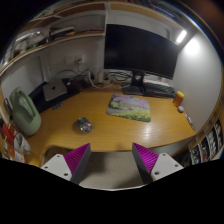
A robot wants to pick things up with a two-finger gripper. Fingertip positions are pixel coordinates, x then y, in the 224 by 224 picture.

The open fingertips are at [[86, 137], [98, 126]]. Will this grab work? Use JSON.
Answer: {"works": false, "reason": "misses"}

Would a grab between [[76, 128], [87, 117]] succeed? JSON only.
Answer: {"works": true}

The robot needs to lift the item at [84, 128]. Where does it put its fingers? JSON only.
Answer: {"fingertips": [[78, 130], [89, 120]]}

